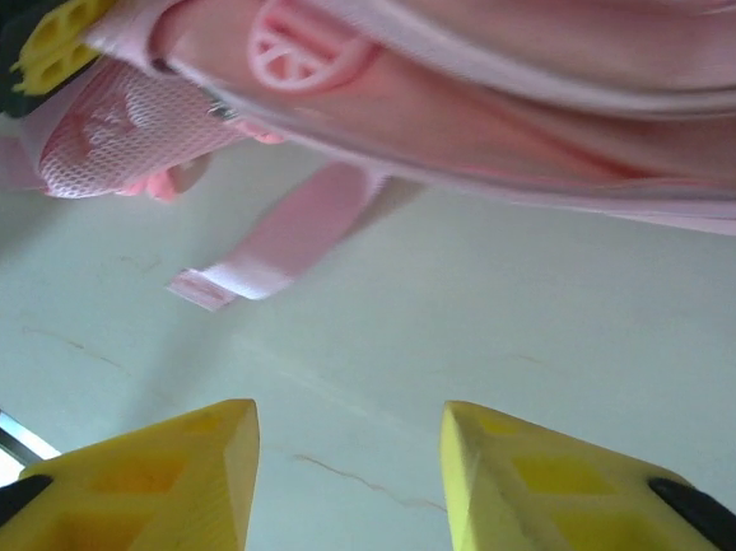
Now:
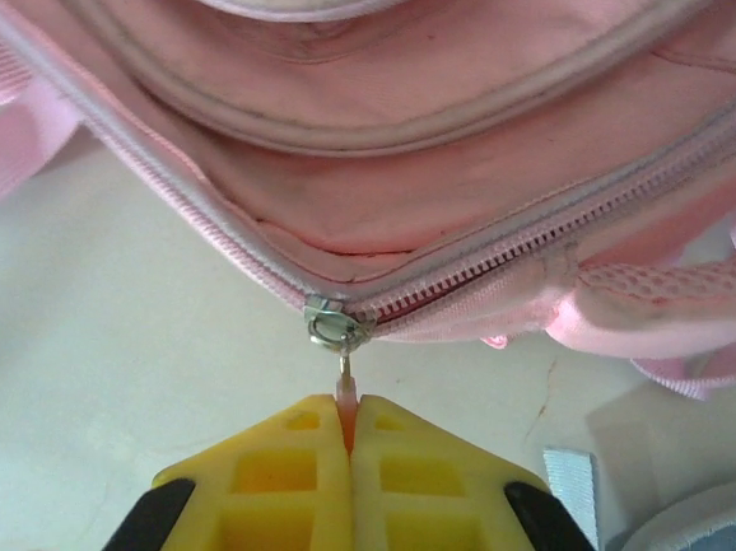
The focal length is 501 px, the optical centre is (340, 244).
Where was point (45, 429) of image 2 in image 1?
[298, 355]
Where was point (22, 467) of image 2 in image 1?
[280, 388]
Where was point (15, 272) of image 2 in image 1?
[254, 207]
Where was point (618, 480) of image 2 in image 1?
out of view
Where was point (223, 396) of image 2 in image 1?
[479, 329]
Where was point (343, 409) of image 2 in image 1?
on the gripper
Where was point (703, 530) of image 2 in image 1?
out of view
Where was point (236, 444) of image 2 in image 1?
on the gripper
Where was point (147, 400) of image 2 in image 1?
[398, 331]
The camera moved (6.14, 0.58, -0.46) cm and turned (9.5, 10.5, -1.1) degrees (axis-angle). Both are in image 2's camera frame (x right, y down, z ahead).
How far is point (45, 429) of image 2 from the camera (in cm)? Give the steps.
Same point in image 1: (298, 355)
Lens distortion: small
With the camera's turn undone = (298, 355) rotated by (-9.5, -10.5, 1.1) degrees = (195, 450)
Disparity in x = 195 - 45 = 150 px
Pixels from centre = 195 - 340 = -145 px
Depth = (focal length * move right - pixels from centre * move ahead) / disparity = (501 * 6.14 - (-145) * (-0.46)) / 150 = (3076.14 - 66.7) / 150 = 3009.44 / 150 = 20.1 cm
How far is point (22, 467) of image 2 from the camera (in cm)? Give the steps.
Same point in image 1: (280, 388)
Lens distortion: small
With the camera's turn undone = (280, 388) rotated by (-9.5, -10.5, 1.1) degrees = (172, 490)
Disparity in x = 172 - 22 = 150 px
Pixels from centre = 172 - 340 = -168 px
Depth = (focal length * move right - pixels from centre * move ahead) / disparity = (501 * 6.14 - (-168) * (-0.46)) / 150 = (3076.14 - 77.28) / 150 = 2998.86 / 150 = 20.0 cm
